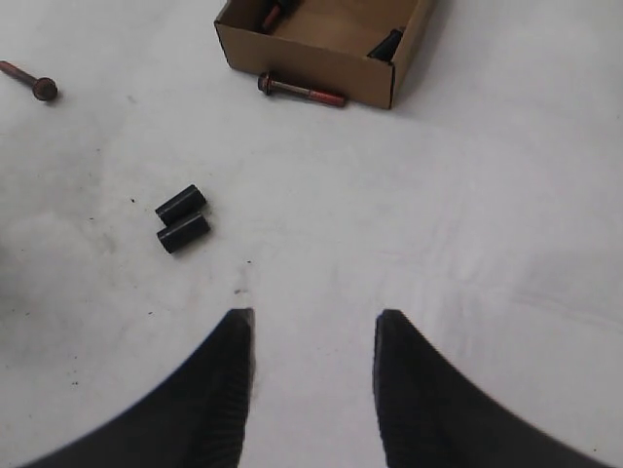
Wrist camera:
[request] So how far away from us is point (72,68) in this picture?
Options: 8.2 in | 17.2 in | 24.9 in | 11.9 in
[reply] 17.2 in
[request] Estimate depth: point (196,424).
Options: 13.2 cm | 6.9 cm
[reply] 6.9 cm
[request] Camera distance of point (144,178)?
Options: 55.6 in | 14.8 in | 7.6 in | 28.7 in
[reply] 14.8 in
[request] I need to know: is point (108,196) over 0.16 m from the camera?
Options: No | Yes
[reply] Yes
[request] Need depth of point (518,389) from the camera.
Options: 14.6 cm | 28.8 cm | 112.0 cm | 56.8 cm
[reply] 28.8 cm
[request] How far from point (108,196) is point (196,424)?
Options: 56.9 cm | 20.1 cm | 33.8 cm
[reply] 33.8 cm
